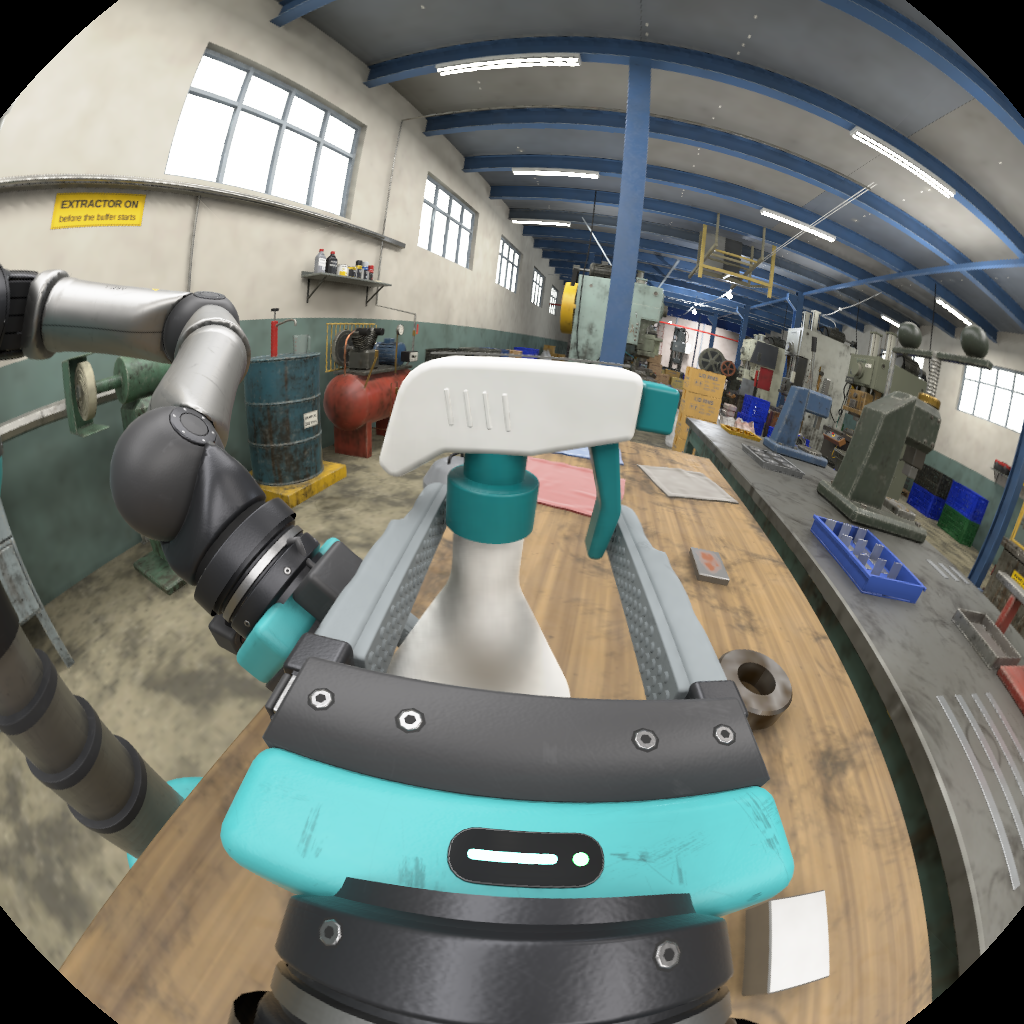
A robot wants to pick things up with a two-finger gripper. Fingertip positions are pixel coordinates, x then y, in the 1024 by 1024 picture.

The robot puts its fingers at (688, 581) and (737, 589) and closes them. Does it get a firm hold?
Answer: No

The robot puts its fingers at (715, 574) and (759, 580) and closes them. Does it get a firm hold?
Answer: No

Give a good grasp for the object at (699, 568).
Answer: [[683, 563], [729, 572]]

